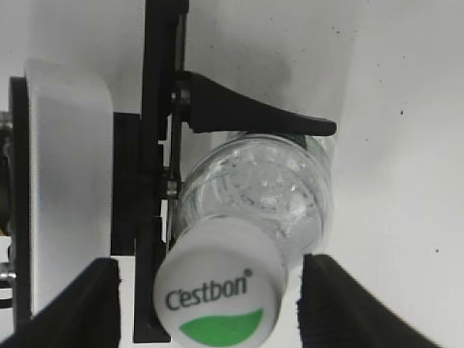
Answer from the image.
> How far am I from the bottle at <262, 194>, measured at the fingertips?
The gap is 5.1 centimetres.
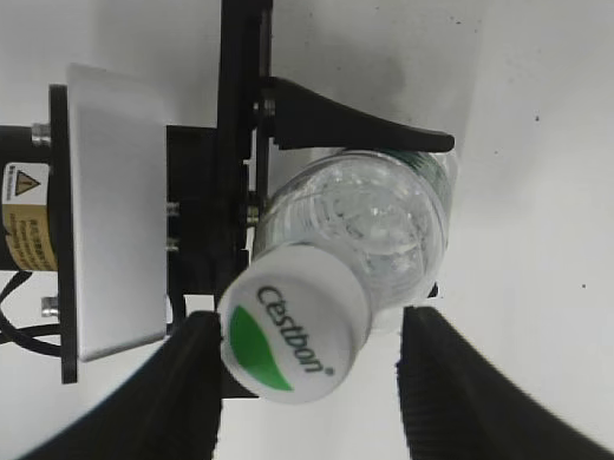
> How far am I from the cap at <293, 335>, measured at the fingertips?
The gap is 0.8 centimetres.
